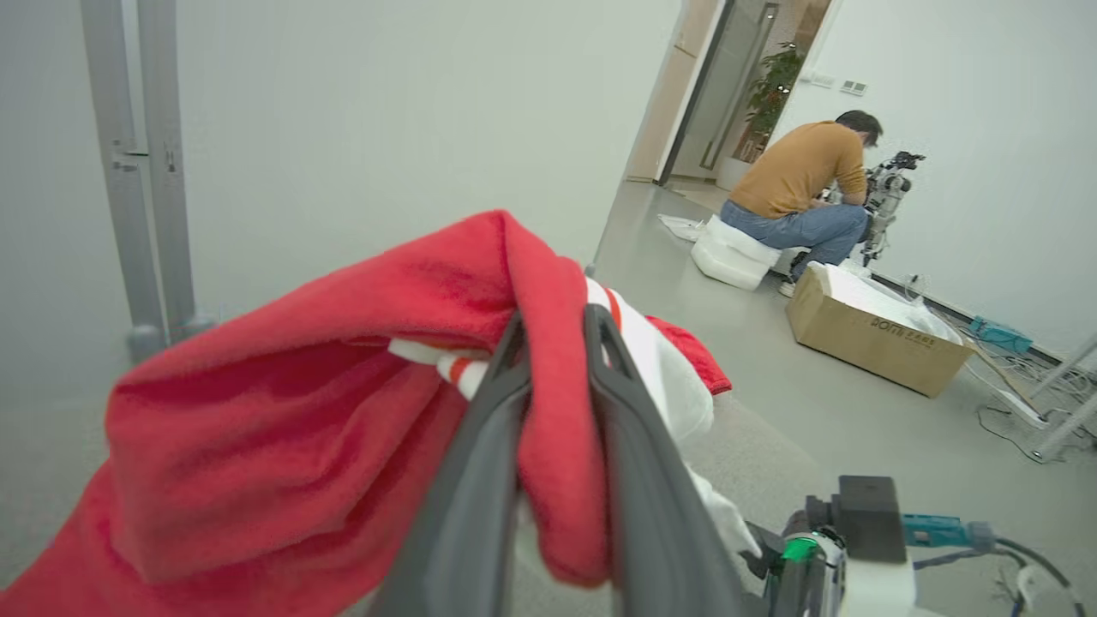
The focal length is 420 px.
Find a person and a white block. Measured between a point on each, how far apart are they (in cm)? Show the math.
Person: pixel (806, 184), depth ≈ 193.6 cm
White block: pixel (728, 257), depth ≈ 214.3 cm
Difference in the image plane ≈ 43.0 cm
Depth difference = 214.3 - 193.6 = 20.7 cm
Distance = sqrt(difference in the image plane^2 + depth difference^2) = sqrt(43.0^2 + 20.7^2) = 47.7 cm
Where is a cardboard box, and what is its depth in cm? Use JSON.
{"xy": [866, 347], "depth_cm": 166.3}
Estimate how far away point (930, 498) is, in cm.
113.3
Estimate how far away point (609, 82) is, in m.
0.976
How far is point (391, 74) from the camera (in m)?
0.648
